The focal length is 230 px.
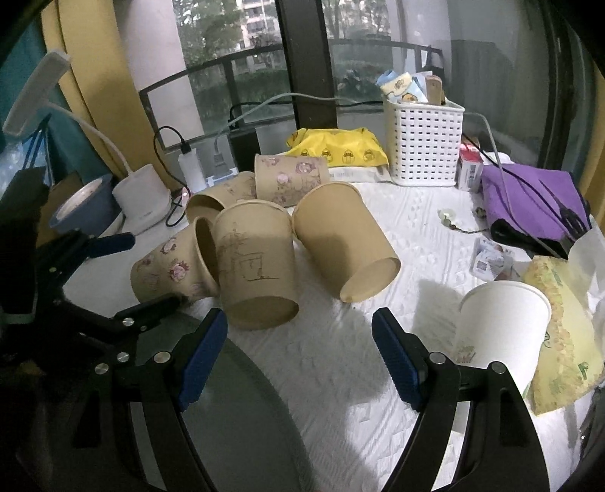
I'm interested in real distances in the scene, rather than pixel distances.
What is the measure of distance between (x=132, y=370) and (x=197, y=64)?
0.52 metres

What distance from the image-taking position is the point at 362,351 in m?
0.15

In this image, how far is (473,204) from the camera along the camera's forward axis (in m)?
0.24

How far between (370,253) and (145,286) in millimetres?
183

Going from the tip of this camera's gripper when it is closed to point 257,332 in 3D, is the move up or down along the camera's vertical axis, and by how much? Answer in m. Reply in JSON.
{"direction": "down", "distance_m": 0.030}

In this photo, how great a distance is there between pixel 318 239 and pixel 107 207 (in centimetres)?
38.6

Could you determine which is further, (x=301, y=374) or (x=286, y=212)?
(x=286, y=212)

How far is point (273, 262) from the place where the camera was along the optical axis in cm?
15.8

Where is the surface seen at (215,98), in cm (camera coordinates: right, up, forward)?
(-17.4, 30.9, 38.9)

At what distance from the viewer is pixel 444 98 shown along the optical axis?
218mm

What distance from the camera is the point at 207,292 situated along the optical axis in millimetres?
176

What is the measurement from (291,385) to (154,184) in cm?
37.2

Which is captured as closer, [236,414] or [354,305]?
[236,414]

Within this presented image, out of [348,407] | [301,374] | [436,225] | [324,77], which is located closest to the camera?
[348,407]

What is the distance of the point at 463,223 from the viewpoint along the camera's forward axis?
221mm

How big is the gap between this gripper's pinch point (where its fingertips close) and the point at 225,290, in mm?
57

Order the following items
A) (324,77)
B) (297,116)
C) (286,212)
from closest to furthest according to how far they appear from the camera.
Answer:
(286,212)
(324,77)
(297,116)

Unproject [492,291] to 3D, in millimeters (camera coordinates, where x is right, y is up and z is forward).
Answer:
(107, -24, 95)

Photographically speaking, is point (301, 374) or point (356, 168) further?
point (356, 168)

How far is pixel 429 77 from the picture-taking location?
205mm

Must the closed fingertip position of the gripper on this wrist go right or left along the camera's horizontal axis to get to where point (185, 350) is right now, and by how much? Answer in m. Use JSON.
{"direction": "left", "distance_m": 0.046}

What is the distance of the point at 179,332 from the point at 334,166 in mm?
266

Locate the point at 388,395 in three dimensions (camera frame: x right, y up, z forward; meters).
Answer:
(0.059, -0.097, 0.124)

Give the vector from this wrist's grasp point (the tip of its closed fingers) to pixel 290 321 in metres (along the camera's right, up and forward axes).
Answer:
(-0.009, -0.021, 0.049)

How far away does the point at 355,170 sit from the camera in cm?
29.9

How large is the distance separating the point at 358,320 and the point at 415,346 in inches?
3.70

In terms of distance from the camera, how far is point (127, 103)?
24.3 cm
